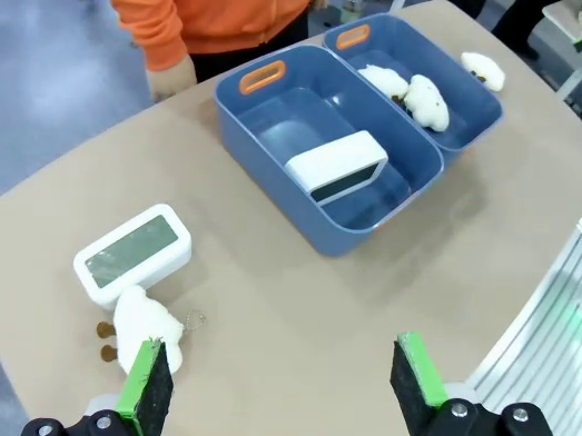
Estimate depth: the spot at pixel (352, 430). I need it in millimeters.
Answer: About 423mm.
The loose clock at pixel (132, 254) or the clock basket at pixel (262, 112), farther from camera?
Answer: The clock basket.
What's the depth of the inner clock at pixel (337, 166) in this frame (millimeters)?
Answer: About 485mm.
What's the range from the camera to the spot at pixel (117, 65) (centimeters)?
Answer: About 182cm.
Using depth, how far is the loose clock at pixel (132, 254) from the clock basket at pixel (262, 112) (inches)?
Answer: About 12in.
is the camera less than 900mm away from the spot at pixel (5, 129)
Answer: No.
